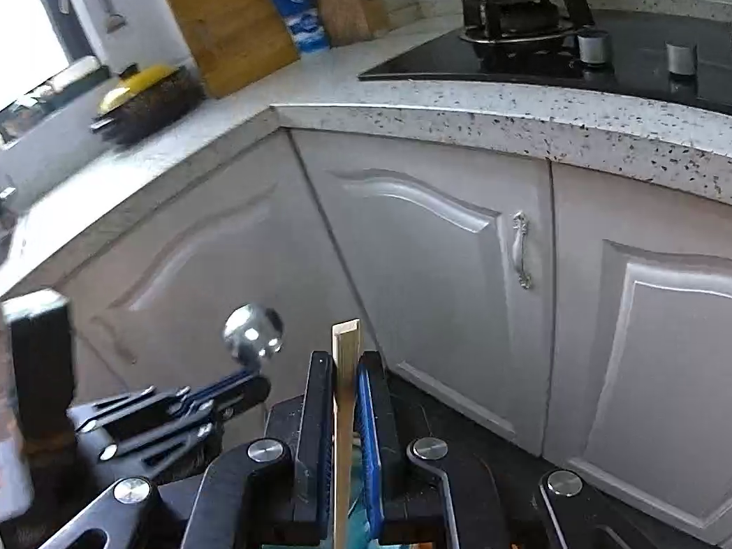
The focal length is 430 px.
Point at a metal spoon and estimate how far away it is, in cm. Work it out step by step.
Location: (255, 329)
Edge pixels: (231, 357), (275, 311)
Size in pixels = sqrt((275 - 231)**2 + (357 - 311)**2) = 64 px
Real size ~ 4.1 cm
Distance from the camera = focal length * real size / size in pixels = 430 * 4.1 / 64 = 27.5 cm
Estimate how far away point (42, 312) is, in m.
0.13
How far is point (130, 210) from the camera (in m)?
0.55
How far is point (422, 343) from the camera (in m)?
0.83
